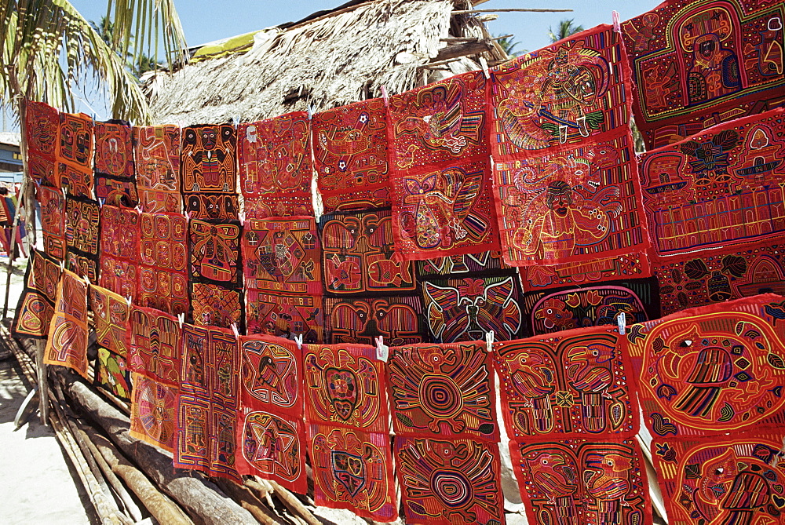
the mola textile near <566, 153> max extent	0.64 m
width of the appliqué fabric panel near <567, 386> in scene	0.39 m
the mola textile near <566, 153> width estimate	0.40 m
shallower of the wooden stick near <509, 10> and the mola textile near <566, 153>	The mola textile
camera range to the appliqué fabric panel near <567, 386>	1.75 m
